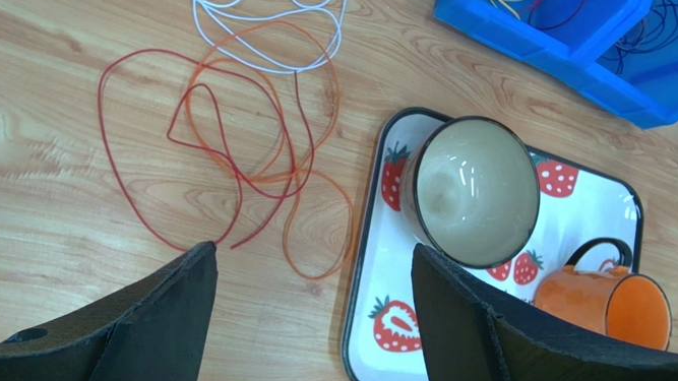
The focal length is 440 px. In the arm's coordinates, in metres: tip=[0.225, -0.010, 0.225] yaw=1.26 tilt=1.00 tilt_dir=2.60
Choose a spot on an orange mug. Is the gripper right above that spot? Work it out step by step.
Orange mug: pixel (612, 301)
Going straight down, the gripper lands at: (222, 242)
Error right in the picture ≈ 0.368 m
Error up in the picture ≈ -0.055 m
Picture right, in the arm's axes = (cos(yaw), sin(yaw)) = (cos(1.26), sin(1.26)) = (0.306, 0.952)
Picture up, in the arm's axes = (-sin(yaw), cos(yaw)) = (-0.952, 0.306)
Move = error right × picture right + error up × picture up = 0.368 × (0.306, 0.952) + (-0.055) × (-0.952, 0.306) = (0.165, 0.334) m
Goal = tip + move = (0.225, -0.010) + (0.165, 0.334) = (0.390, 0.324) m
Length of the move = √(0.165² + 0.334²) = 0.373 m
Lined up (within 0.02 m)? 0.373 ≥ 0.02, so no
